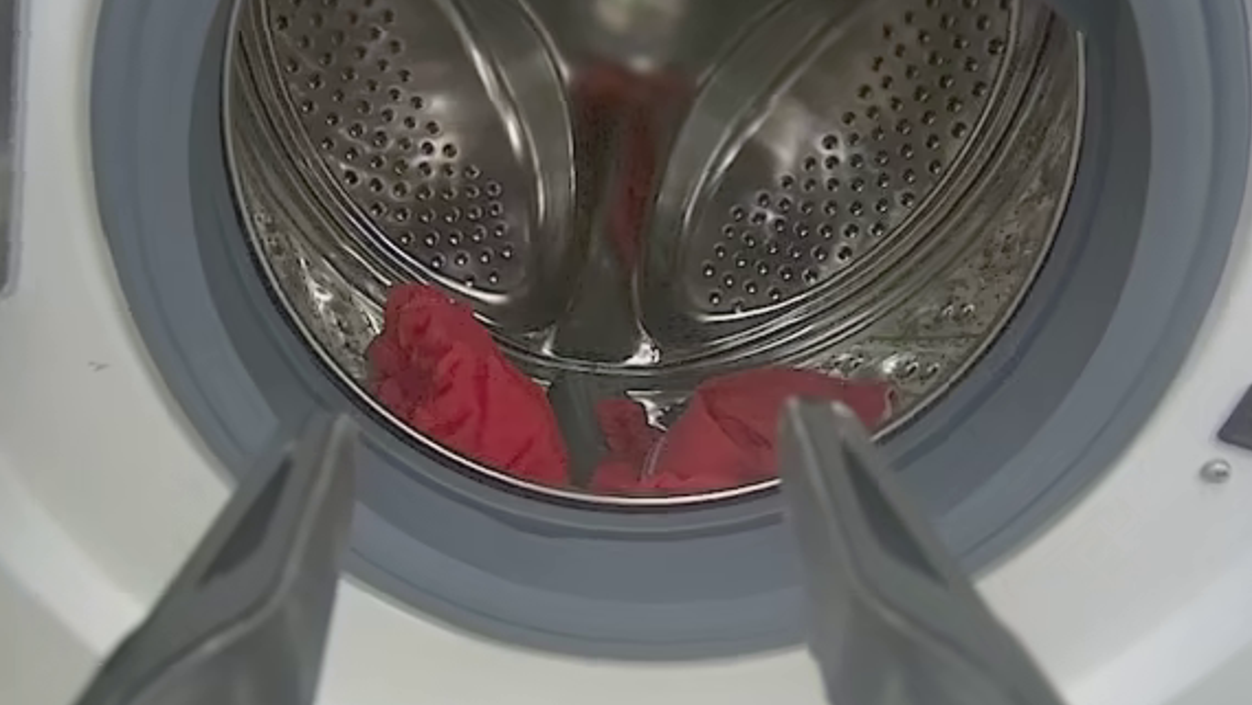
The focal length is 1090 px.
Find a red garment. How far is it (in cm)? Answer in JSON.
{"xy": [455, 392], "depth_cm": 56.6}
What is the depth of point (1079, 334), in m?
0.365
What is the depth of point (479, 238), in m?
0.764
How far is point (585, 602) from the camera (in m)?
0.411
